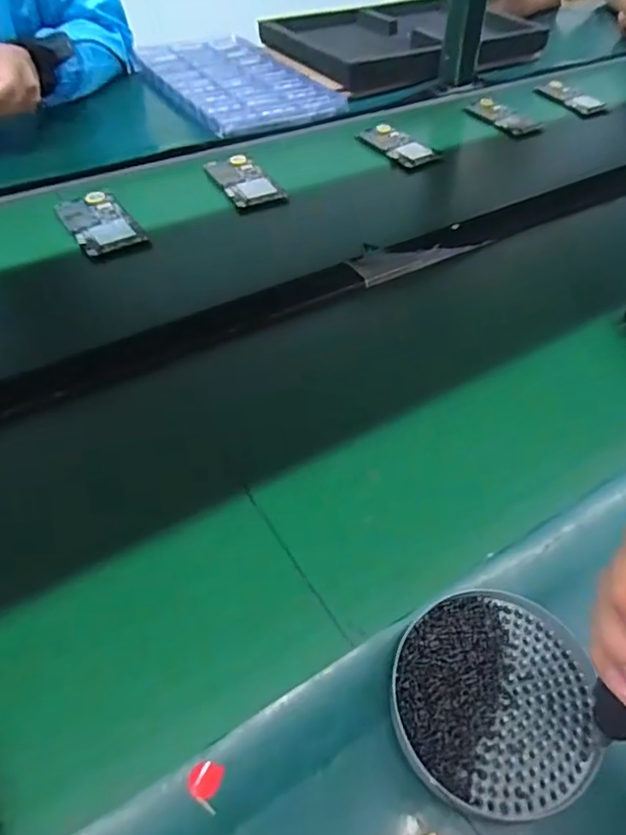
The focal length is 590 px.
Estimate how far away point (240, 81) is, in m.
0.93
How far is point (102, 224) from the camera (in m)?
0.64
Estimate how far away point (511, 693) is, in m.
0.32
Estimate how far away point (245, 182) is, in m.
0.72
